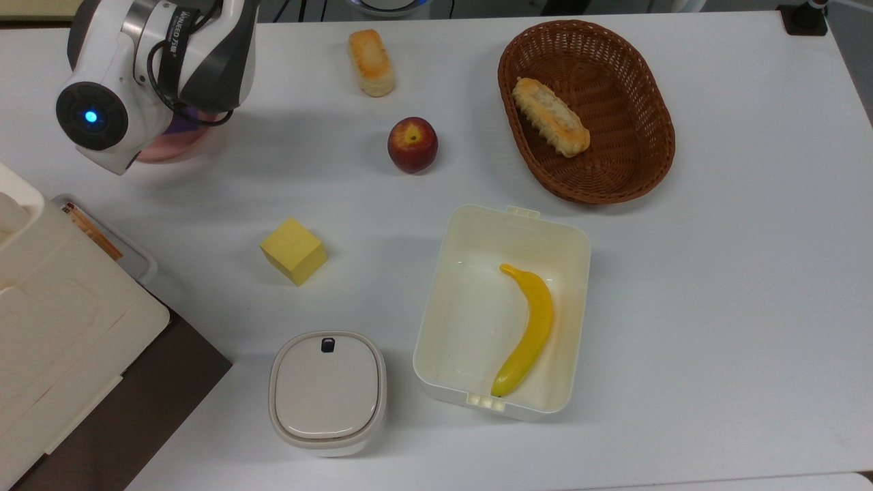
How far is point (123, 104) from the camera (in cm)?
61.5
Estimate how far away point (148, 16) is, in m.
0.63
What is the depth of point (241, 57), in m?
0.66
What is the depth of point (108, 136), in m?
0.62
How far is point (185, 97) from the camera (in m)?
0.67
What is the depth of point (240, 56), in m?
0.66
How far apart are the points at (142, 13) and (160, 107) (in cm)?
12.6
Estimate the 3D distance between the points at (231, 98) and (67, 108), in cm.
15.9
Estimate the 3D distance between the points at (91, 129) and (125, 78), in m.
0.06
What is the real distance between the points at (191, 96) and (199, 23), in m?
0.08
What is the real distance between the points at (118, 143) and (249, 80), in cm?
15.4
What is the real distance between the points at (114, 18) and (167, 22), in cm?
4.9
